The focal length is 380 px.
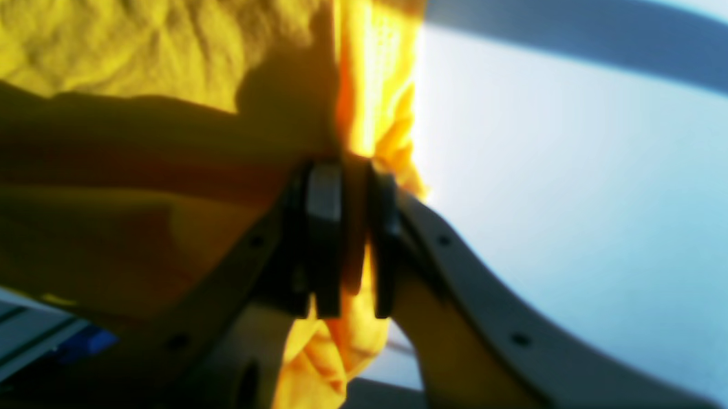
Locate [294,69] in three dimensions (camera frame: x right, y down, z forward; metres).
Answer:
(-0.024, -0.046, 0.127)

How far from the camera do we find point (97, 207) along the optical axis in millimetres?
150

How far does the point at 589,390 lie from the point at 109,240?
0.166 m

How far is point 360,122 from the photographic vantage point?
13.2 cm

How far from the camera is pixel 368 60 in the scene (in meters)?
0.127

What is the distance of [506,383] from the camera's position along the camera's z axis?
0.052 meters

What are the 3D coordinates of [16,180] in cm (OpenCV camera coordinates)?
(-13.7, -1.0, 14.3)

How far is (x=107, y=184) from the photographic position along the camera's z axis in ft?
0.496

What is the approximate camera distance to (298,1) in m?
0.125

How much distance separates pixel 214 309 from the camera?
0.063 metres

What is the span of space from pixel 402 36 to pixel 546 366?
0.110 meters

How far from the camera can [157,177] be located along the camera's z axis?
14.9cm

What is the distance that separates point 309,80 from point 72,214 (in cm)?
11.1

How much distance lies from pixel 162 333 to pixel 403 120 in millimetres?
105

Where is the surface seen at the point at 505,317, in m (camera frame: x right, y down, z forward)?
(0.023, 0.018, 0.061)

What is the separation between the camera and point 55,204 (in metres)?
0.147
